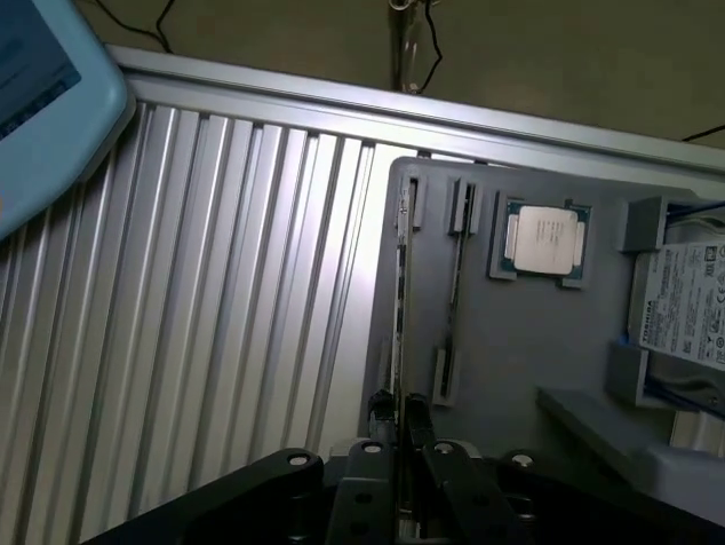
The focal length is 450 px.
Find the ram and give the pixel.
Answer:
(400, 284)

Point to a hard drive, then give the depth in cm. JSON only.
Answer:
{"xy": [687, 308], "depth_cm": 23.7}

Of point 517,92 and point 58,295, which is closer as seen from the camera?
point 58,295

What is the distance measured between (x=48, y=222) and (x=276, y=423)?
221 millimetres

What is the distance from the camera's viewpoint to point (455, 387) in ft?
0.933

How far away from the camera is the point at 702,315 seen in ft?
0.738

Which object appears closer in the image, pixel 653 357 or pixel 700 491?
pixel 700 491

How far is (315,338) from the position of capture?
12.46 inches

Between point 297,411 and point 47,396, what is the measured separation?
0.186 meters

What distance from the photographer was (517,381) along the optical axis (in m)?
0.303

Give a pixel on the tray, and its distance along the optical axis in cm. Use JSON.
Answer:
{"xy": [509, 341], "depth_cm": 30.4}

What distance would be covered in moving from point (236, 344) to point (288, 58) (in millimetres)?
1078

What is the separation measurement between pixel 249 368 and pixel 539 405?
201mm

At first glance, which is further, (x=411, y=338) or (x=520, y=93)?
(x=520, y=93)

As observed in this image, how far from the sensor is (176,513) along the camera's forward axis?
7.8cm

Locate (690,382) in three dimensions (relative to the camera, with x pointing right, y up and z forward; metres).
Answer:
(0.167, -0.056, 0.227)

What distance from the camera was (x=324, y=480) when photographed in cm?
10.1

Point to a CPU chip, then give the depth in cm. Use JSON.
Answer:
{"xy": [546, 241], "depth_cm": 29.1}

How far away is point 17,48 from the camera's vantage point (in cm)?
28.6

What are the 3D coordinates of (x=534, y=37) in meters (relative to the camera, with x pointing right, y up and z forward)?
(0.454, 0.620, 1.185)

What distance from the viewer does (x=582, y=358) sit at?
301 mm
